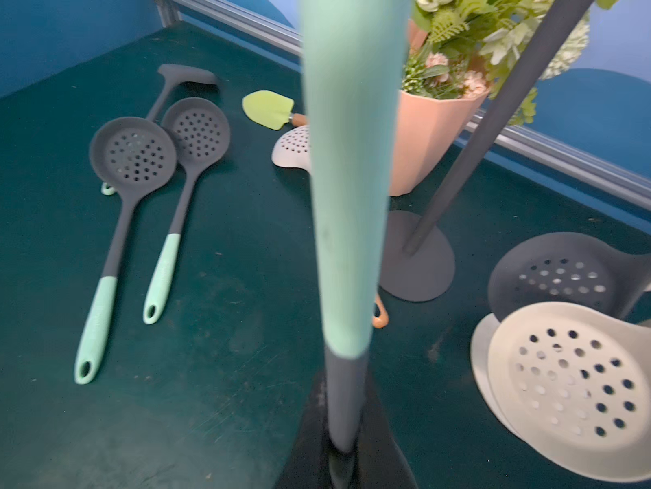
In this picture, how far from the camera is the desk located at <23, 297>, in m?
0.321

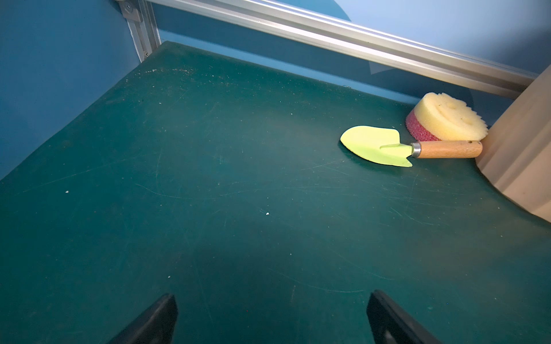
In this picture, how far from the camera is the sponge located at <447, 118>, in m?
0.282

